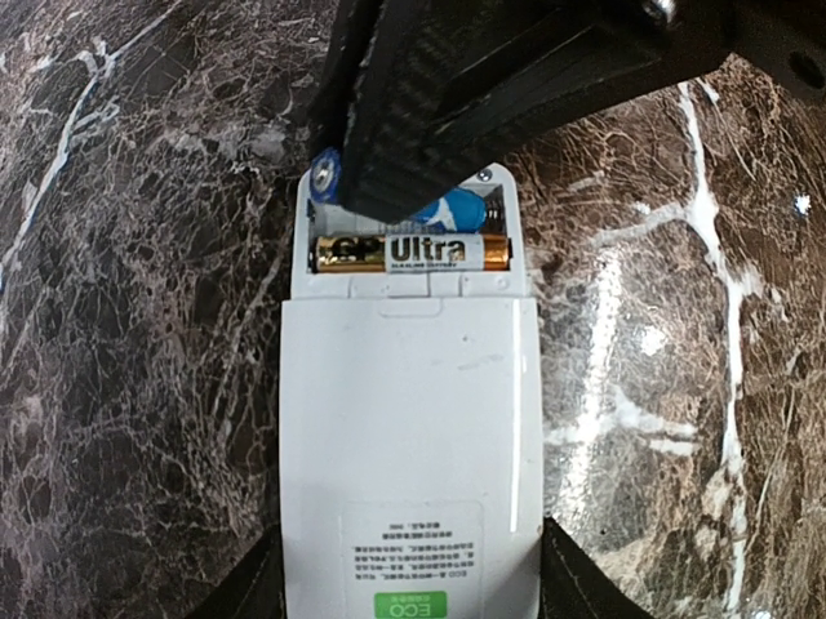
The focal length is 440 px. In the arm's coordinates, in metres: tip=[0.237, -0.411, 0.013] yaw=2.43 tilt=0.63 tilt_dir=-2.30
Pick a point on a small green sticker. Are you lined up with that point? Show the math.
Small green sticker: pixel (422, 602)
Spot straight below the gripper: (412, 545)
Gap right in the image ≈ 0.001 m
Gap up in the image ≈ -0.009 m
Image right, in the arm's axes = (cos(yaw), sin(yaw)) = (cos(2.43), sin(2.43)) = (-0.757, 0.653)
Image up, in the arm's axes = (-sin(yaw), cos(yaw)) = (-0.653, -0.757)
Move = gap right * image right + gap up * image up = 0.001 * (-0.757, 0.653) + (-0.009) * (-0.653, -0.757) = (0.005, 0.007) m
Target = tip + move = (0.237, -0.411) + (0.005, 0.007) = (0.242, -0.404) m
Length of the move = sqrt(0.005^2 + 0.007^2) = 0.009 m
Lined up (within 0.02 m)? 0.009 < 0.02, so yes
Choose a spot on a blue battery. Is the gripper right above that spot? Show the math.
Blue battery: pixel (460, 212)
Spot straight below the gripper: (412, 545)
Gap right in the image ≈ 0.011 m
Gap up in the image ≈ 0.075 m
Image right, in the arm's axes = (cos(yaw), sin(yaw)) = (cos(2.43), sin(2.43)) = (-0.757, 0.653)
Image up, in the arm's axes = (-sin(yaw), cos(yaw)) = (-0.653, -0.757)
Move = gap right * image right + gap up * image up = 0.011 * (-0.757, 0.653) + 0.075 * (-0.653, -0.757) = (-0.057, -0.050) m
Target = tip + move = (0.237, -0.411) + (-0.057, -0.050) = (0.180, -0.461) m
Length of the move = sqrt((-0.057)^2 + (-0.050)^2) = 0.076 m
Lined up (within 0.02 m)? 0.076 >= 0.02, so no
